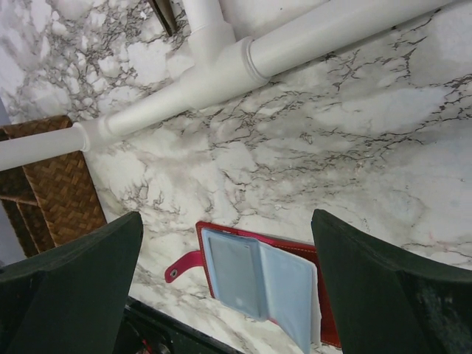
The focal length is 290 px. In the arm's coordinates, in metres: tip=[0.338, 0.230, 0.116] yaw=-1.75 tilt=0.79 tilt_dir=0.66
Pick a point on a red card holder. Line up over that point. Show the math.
Red card holder: at (194, 258)
Going straight down, the gripper lands at: (307, 164)
Error right in the image ~ -0.126 m
Error up in the image ~ -0.139 m
Image right, in the arm's axes = (cos(yaw), sin(yaw)) = (cos(-1.75), sin(-1.75)) = (-0.178, -0.984)
Image up, in the arm's axes = (-sin(yaw), cos(yaw)) = (0.984, -0.178)
Move = error right * image right + error up * image up = -0.126 * (-0.178, -0.984) + (-0.139) * (0.984, -0.178) = (-0.114, 0.149) m
Target = tip + move = (0.338, 0.230) + (-0.114, 0.149) = (0.224, 0.379) m
Distance to move = sqrt((-0.114)**2 + 0.149**2) = 0.188 m
Lined up before the move (within 0.02 m)? 0.188 >= 0.02, so no
